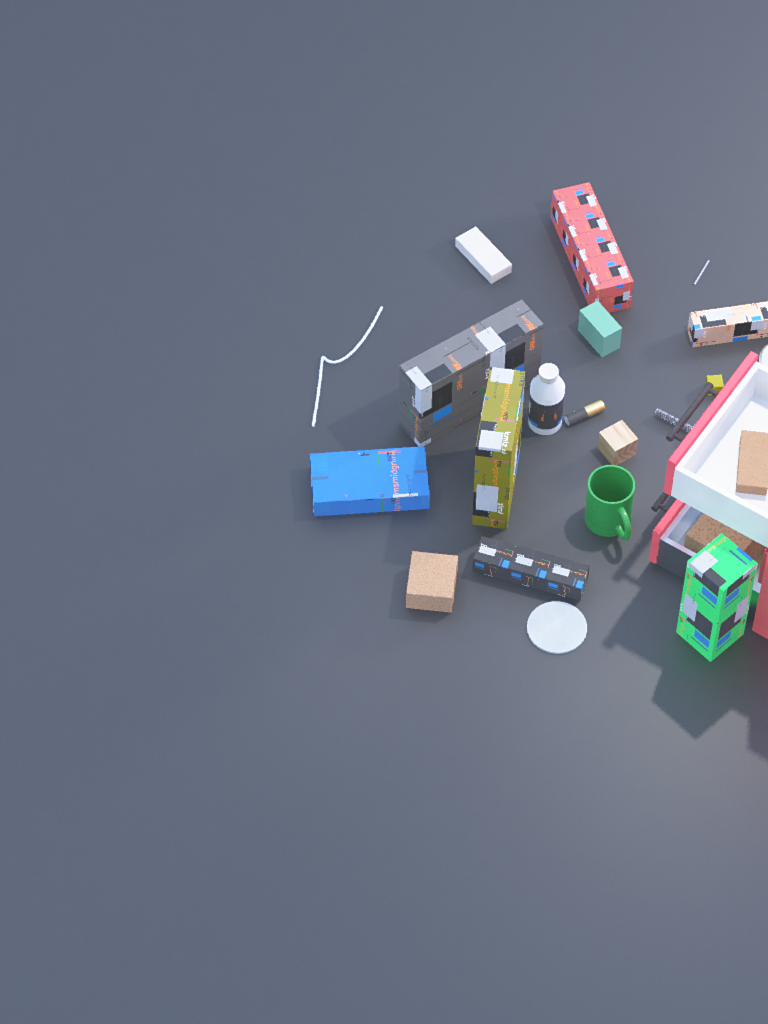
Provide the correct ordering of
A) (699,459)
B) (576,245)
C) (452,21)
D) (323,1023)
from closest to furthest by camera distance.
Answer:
(323,1023) → (699,459) → (576,245) → (452,21)

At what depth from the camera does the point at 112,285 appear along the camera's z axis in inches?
180.43

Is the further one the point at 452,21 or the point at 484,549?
the point at 452,21

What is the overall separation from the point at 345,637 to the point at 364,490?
0.246 meters

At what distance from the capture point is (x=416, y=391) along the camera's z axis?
168.95 inches

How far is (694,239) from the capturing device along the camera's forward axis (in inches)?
182.50

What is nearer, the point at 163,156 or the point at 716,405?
the point at 716,405

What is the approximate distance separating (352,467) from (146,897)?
77.1cm

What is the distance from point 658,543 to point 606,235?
0.601 m

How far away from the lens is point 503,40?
4.887 m

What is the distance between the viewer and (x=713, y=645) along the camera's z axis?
4139 mm

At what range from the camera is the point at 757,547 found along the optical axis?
4238 mm

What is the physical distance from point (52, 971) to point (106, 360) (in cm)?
106.6

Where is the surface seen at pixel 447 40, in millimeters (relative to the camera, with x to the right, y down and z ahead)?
(111, -822, 4888)

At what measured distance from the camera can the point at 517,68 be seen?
15.913 feet

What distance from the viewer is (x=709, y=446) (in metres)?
4.128

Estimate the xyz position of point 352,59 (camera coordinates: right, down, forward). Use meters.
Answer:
(-0.055, -0.785, 4.863)
